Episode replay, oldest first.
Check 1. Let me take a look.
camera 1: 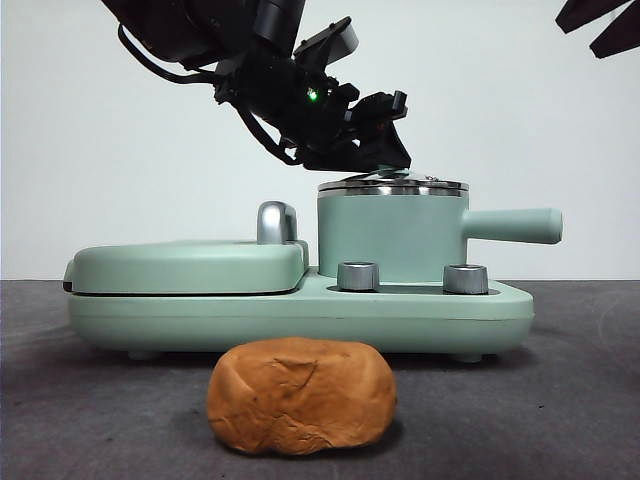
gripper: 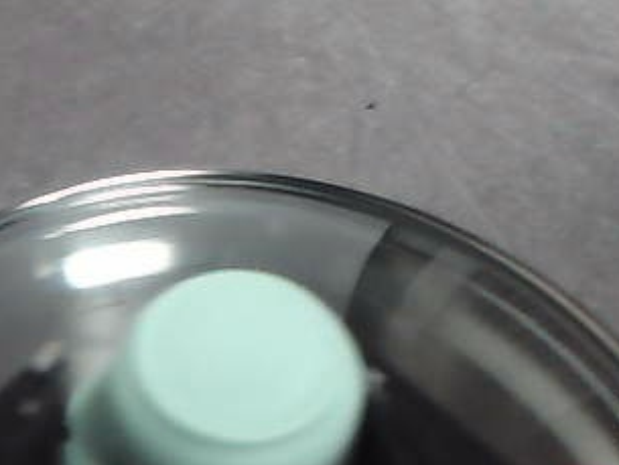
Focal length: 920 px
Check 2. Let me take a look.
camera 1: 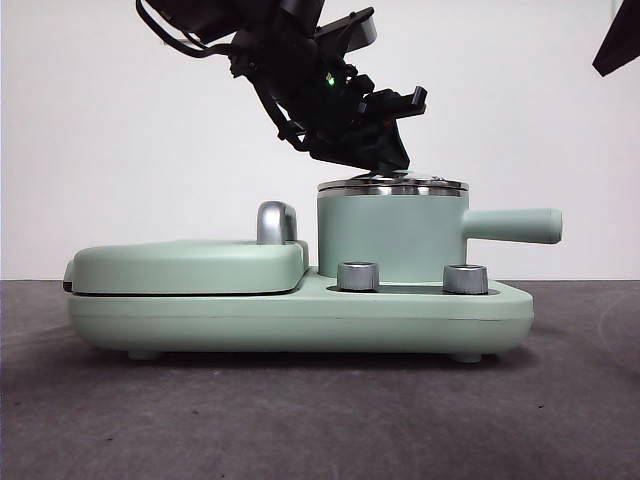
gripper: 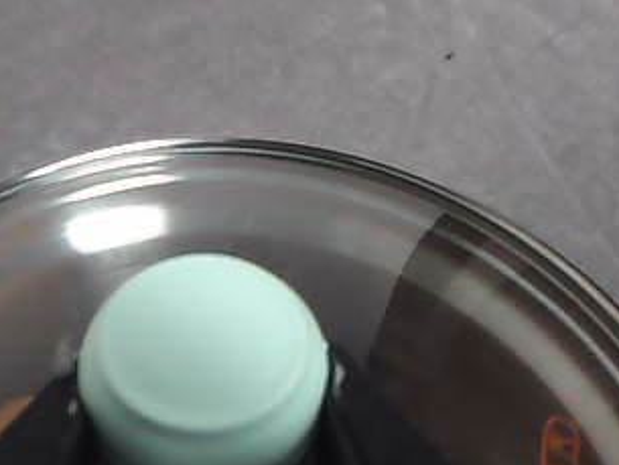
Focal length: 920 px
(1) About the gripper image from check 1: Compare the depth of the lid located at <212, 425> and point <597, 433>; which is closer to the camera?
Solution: The lid located at <212, 425>, by the look of it.
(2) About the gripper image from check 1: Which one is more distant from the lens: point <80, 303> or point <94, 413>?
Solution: The more distant is point <80, 303>.
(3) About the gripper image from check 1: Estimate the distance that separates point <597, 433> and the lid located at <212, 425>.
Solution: Roughly 8.2 cm.
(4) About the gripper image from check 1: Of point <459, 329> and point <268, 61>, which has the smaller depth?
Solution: Point <459, 329> is closer.
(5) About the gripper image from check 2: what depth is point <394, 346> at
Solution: Maybe 18.1 cm.
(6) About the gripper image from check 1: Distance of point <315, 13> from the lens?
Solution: Somewhere near 51.6 cm.
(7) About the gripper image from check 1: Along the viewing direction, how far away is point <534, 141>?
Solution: The depth is 45.1 cm.
